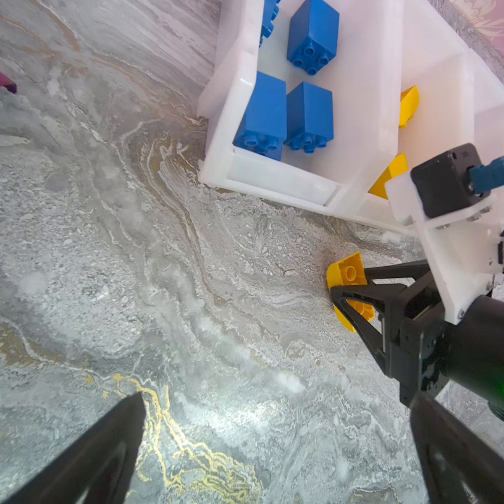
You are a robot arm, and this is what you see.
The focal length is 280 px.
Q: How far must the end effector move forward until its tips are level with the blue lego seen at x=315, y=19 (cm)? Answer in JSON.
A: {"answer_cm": 22.5}
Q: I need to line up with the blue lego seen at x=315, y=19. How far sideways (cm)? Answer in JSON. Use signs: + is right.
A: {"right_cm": 3.2}
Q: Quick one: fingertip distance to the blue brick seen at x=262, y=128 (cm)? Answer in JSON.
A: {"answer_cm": 15.2}
